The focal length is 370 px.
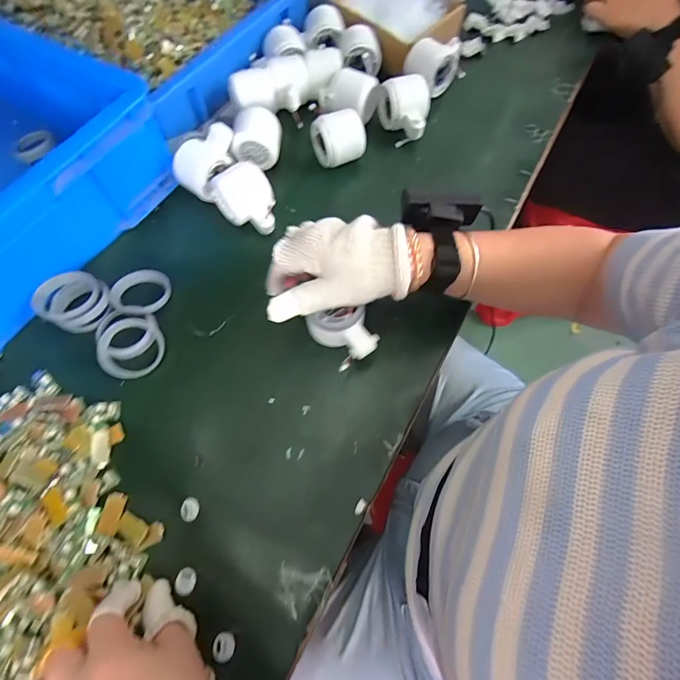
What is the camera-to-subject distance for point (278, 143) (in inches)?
18.83

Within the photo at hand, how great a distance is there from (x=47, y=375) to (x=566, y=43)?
0.923 m

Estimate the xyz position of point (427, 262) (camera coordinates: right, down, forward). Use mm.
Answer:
(75, -67, 318)

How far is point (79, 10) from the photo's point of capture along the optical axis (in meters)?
0.563

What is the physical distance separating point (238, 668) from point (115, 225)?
456mm

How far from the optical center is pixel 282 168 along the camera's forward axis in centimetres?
48.8

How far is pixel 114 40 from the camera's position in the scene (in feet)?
1.811

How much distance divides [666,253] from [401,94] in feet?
1.240

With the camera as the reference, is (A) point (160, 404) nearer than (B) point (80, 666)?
No

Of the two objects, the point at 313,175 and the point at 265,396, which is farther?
the point at 313,175

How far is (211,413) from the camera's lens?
367 millimetres

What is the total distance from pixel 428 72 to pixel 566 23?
0.372 meters

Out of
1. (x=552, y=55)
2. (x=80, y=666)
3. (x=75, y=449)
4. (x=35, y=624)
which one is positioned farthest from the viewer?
(x=552, y=55)

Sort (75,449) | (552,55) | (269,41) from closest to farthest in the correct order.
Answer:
(75,449) → (269,41) → (552,55)

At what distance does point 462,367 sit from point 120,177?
1.651 feet

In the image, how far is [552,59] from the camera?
0.625 m

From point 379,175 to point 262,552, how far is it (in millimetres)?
466

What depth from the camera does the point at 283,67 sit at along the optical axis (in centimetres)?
50.3

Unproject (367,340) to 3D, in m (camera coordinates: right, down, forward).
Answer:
(0.027, 0.001, 0.364)

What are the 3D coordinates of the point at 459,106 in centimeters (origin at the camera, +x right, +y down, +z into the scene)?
(18.1, -35.3, 55.8)

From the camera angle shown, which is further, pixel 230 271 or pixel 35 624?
pixel 230 271

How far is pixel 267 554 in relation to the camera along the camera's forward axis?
1.041ft

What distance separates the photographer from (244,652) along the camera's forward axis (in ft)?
0.955
